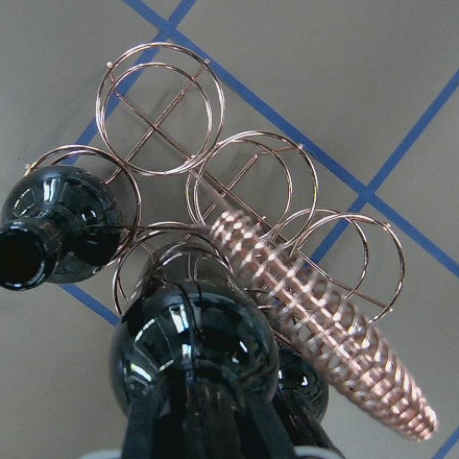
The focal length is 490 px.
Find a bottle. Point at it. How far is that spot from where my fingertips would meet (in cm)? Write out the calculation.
Where the fingertips would meet: at (199, 425), depth ≈ 16.0 cm
Bottle: at (58, 235), depth ≈ 21.7 cm
Ahead = object depth - fingertip depth = 21.7 - 16.0 = 5.7 cm
Right of the fingertips ≈ -5.9 cm
Down from the fingertips ≈ -6.4 cm
Distance = √(ahead² + right² + down²) = √(5.7² + (-5.9)² + (-6.4)²) = 10.4 cm
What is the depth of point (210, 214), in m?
0.454
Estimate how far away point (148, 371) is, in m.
0.184
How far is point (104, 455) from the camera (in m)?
0.121
